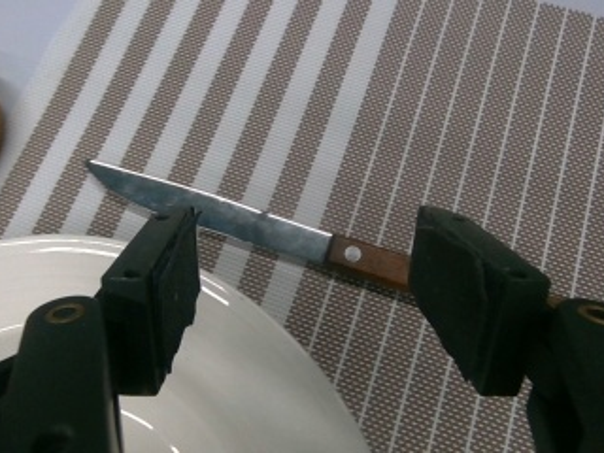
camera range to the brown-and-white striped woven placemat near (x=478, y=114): 18.7 centimetres
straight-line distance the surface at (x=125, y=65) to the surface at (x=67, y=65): 2.8 centimetres
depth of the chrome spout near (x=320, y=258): not in this picture
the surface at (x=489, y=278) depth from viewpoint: 7.7 centimetres
